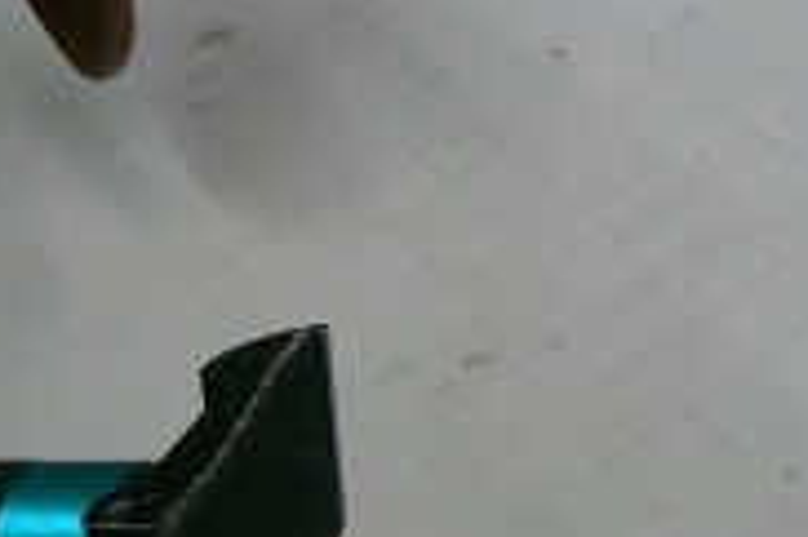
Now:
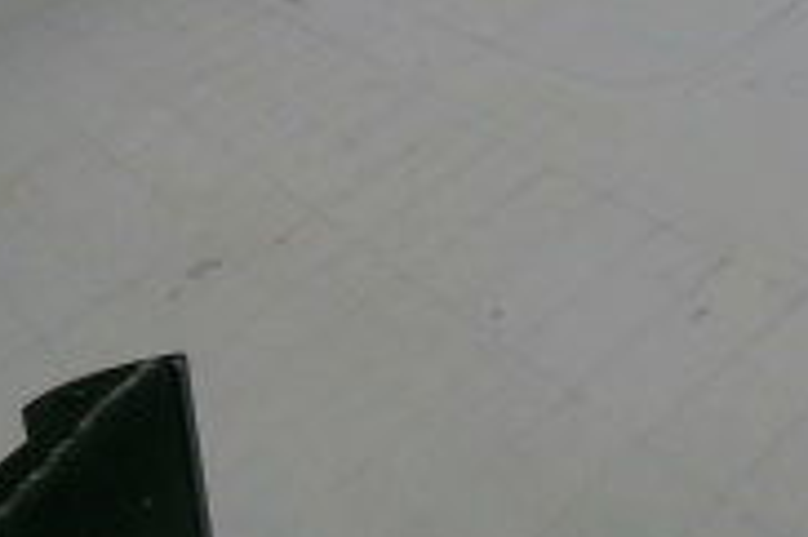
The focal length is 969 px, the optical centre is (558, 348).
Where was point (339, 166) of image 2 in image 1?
[614, 264]
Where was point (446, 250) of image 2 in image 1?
[733, 386]
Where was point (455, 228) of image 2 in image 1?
[741, 360]
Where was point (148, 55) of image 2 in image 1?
[410, 100]
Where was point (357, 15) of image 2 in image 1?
[625, 85]
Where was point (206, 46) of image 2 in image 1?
[469, 98]
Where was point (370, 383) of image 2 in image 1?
[658, 530]
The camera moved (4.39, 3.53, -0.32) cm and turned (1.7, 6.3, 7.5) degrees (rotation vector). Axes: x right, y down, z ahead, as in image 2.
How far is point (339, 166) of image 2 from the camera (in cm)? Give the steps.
In image 1: (614, 264)
Lens distortion: small
Without the rotation = (614, 264) rotated by (-1.7, -6.3, -7.5) degrees = (498, 293)
Disparity in x = 498 - 339 = 159 px
Pixels from centre = 498 - 558 = -60 px
Depth = (focal length * move right - pixels from centre * move ahead) / disparity = (969 * 4.39 - (-60) * (-0.32)) / 159 = (4253.91 - 19.2) / 159 = 4234.71 / 159 = 26.6 cm
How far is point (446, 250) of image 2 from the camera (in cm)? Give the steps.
In image 1: (733, 386)
Lens distortion: small
Without the rotation = (733, 386) rotated by (-1.7, -6.3, -7.5) degrees = (630, 398)
Disparity in x = 630 - 446 = 184 px
Pixels from centre = 630 - 558 = 72 px
Depth = (focal length * move right - pixels from centre * move ahead) / disparity = (969 * 4.39 - 72 * (-0.32)) / 184 = (4253.91 - (-23.04)) / 184 = 4276.95 / 184 = 23.2 cm
